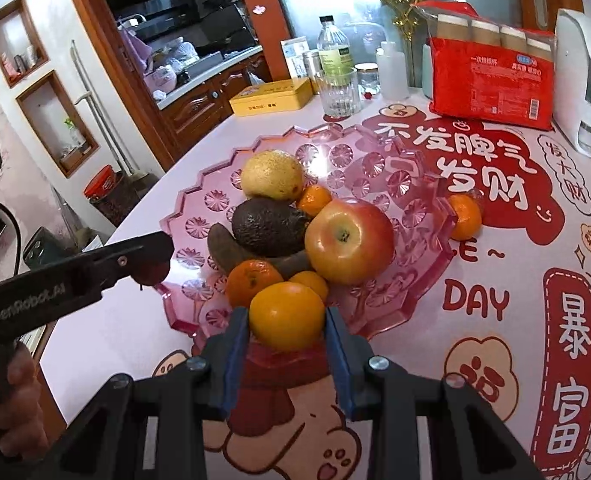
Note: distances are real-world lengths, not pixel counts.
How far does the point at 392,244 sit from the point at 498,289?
127 mm

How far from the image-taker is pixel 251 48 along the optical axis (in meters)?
1.634

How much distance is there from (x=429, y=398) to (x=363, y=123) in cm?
45.7

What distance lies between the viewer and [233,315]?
0.365 ft

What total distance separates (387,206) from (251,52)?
1.968 meters

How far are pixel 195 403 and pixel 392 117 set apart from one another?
0.502 m

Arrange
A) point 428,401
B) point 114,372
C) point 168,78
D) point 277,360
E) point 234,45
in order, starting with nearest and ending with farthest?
point 428,401, point 277,360, point 114,372, point 168,78, point 234,45

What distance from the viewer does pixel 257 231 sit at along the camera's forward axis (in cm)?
24.4

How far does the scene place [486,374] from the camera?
149mm

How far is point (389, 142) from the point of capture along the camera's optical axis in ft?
0.835

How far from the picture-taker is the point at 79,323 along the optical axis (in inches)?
11.42

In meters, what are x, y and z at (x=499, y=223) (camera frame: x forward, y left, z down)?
(0.234, -0.234, -0.020)

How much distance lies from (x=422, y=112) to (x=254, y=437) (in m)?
0.556

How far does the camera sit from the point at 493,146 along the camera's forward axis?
31.7cm

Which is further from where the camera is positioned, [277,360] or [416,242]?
[416,242]

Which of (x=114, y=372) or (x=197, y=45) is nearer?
(x=114, y=372)

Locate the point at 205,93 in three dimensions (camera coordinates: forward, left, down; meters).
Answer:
(1.342, 0.537, -0.892)

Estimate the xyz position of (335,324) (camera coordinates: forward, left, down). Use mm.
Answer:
(105, -17, 35)

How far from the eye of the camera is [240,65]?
1545mm

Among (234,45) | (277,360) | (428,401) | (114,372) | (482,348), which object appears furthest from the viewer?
(234,45)

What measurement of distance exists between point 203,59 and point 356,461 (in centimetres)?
185.5

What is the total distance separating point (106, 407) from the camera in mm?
50

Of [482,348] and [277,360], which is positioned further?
[482,348]
